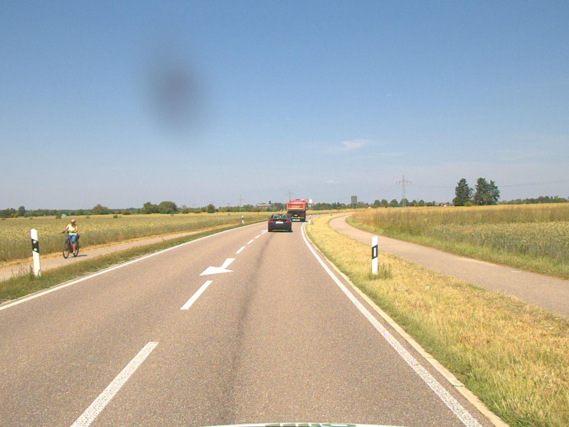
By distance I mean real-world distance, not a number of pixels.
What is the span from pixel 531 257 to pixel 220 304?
11.9m

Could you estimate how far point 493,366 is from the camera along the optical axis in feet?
17.8

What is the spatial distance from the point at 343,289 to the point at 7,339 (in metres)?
6.40

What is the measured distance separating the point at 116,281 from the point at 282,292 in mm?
3735

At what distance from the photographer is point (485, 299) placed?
10.2m

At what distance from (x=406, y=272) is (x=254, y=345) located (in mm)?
8550

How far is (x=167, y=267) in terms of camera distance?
15170 mm

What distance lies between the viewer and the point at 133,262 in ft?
54.7

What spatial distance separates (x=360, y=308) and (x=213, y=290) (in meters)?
3.05

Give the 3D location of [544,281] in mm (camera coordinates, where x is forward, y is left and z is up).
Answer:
(13659, -6152, -1548)

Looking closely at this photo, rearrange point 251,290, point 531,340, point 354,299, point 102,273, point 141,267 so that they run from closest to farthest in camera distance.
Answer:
point 531,340 < point 354,299 < point 251,290 < point 102,273 < point 141,267

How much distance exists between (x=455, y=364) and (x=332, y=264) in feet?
36.0

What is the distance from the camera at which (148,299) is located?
9792 millimetres

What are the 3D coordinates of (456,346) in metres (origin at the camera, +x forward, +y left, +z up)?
(6.34, -1.90, -1.39)

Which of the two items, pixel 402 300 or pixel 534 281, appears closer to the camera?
pixel 402 300

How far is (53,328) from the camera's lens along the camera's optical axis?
732 cm

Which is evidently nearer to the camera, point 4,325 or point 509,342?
point 509,342

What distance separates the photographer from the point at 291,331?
24.2 feet

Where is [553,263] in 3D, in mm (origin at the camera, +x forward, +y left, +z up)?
(16003, -7477, -1311)

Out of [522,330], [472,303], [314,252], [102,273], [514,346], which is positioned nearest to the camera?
[514,346]

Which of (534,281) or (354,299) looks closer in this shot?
(354,299)

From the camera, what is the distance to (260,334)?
23.4ft

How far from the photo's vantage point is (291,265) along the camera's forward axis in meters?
16.2
